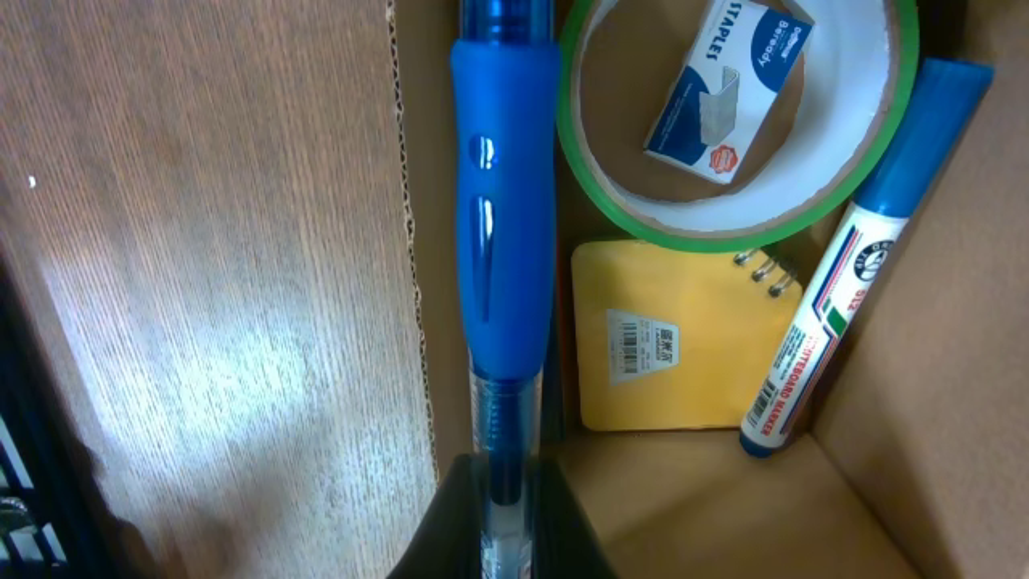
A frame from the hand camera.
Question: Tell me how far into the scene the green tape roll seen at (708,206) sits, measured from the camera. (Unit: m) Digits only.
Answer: 0.162

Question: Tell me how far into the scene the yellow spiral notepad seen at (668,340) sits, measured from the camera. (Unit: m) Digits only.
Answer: 0.194

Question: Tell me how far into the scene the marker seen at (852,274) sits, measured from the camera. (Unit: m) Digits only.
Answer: 0.152

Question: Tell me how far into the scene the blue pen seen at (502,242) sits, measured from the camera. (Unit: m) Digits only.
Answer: 0.069

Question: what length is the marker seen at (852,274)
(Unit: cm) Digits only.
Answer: 13.7

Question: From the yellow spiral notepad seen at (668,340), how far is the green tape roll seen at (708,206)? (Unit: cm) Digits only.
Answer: 5.5

